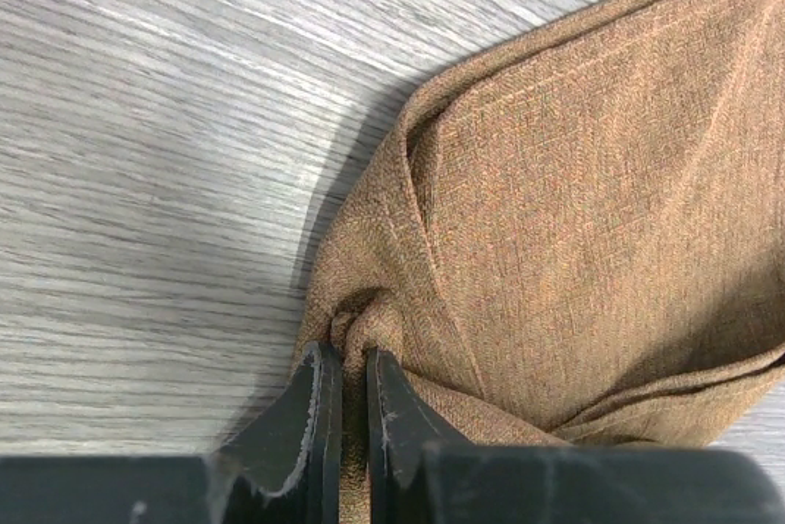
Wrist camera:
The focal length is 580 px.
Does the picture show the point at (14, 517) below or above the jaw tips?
below
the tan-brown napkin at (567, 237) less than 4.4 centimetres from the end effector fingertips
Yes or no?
no
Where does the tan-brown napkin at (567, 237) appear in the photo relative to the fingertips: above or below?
above
